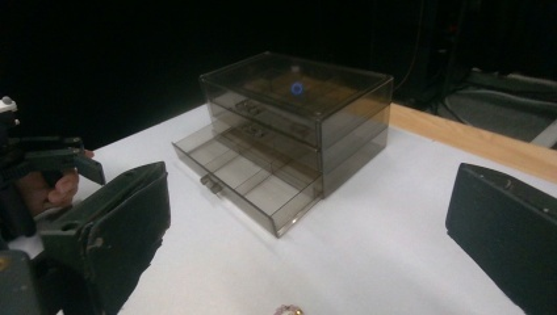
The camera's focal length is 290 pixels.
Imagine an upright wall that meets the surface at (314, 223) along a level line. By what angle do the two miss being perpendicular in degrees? 0 deg.
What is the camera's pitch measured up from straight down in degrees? 53 deg.
